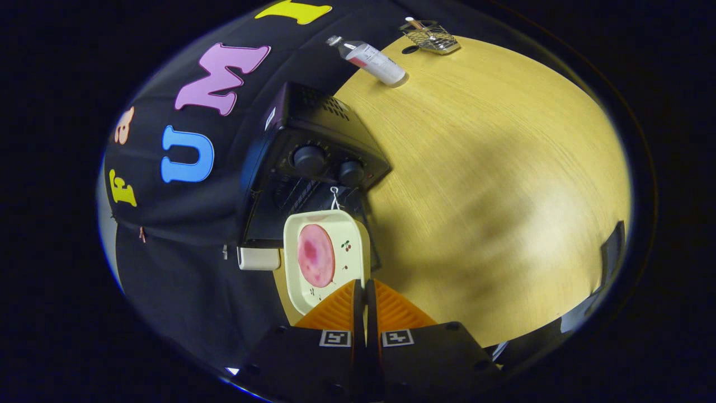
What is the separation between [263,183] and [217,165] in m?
0.721

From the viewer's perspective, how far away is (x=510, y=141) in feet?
0.521

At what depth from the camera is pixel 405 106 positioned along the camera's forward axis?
292 millimetres

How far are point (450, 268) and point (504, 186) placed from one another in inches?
5.56

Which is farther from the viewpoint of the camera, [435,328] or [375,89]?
[375,89]

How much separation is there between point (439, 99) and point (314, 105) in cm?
20.6

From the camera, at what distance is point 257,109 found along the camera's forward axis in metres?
0.527

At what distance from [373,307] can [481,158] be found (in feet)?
0.748

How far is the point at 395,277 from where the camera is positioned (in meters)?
0.283

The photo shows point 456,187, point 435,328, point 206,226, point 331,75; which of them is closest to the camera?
point 435,328

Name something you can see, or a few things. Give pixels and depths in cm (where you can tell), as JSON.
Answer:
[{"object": "cream handle", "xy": [258, 258], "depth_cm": 56.8}, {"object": "black toaster oven", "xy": [313, 139], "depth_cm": 18.5}, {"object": "light wooden table", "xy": [504, 196], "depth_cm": 17.0}, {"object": "white bottle", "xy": [375, 61]}, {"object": "small wire basket", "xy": [430, 36]}, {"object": "cream square plate", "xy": [349, 263]}]

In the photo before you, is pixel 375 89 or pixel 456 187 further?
pixel 375 89

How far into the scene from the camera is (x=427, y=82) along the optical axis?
0.253 meters

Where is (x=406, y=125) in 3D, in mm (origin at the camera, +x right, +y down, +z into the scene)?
(78, -171, 290)

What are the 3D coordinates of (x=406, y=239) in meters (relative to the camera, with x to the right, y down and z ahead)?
(0.068, 0.054, 0.273)

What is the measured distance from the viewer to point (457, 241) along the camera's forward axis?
212 millimetres

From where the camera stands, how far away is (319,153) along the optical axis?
0.196m

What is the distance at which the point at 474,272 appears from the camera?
0.618 ft
